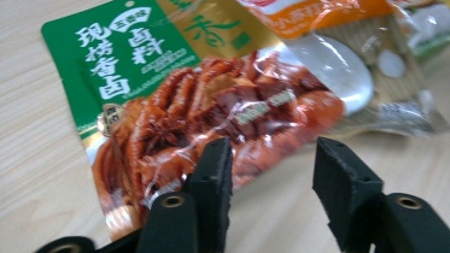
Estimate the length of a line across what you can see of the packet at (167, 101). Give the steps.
Physical size: about 15.5 cm
Opposite edges: (79, 131), (285, 62)
Size in pixels = sqrt((285 - 79)^2 + (131 - 62)^2) = 217 px
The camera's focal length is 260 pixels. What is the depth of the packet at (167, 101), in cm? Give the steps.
Distance = focal length * physical size / size in pixels = 260 * 15.5 / 217 = 18.6 cm
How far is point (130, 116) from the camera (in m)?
0.182
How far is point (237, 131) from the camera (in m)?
0.167
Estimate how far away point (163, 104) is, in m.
0.184
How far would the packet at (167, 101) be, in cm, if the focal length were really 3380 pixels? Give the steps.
Distance = focal length * physical size / size in pixels = 3380 * 15.5 / 217 = 241.4 cm
